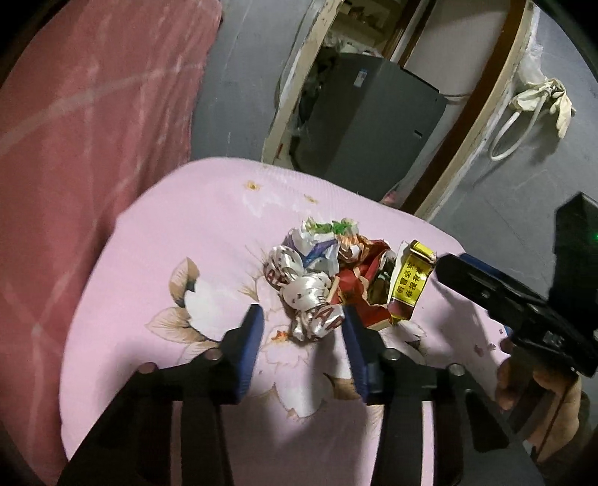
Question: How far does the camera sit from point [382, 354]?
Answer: 77 millimeters

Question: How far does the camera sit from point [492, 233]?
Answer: 676 millimeters

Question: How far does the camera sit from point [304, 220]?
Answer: 215 millimeters

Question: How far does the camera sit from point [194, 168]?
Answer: 221 millimeters

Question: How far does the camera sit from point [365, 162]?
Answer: 1064 millimeters

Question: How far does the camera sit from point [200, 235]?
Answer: 156 millimeters

